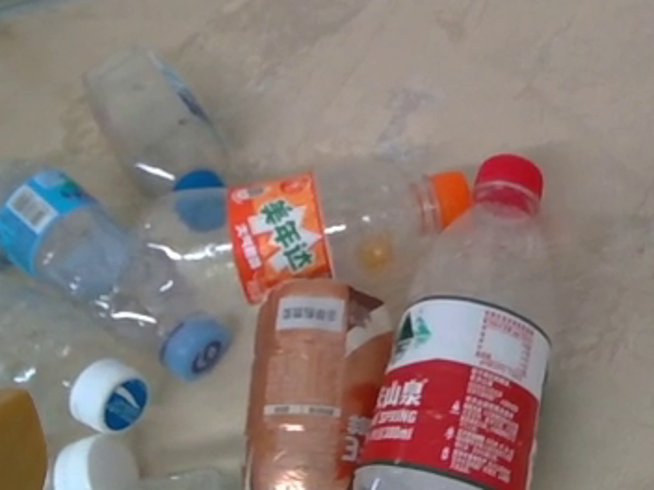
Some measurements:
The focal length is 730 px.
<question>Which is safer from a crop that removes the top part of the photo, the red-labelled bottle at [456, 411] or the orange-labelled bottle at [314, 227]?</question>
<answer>The red-labelled bottle</answer>
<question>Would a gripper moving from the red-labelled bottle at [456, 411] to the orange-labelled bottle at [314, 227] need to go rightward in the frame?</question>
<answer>No</answer>
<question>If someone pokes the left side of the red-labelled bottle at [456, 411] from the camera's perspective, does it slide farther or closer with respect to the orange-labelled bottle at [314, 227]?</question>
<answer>Farther</answer>
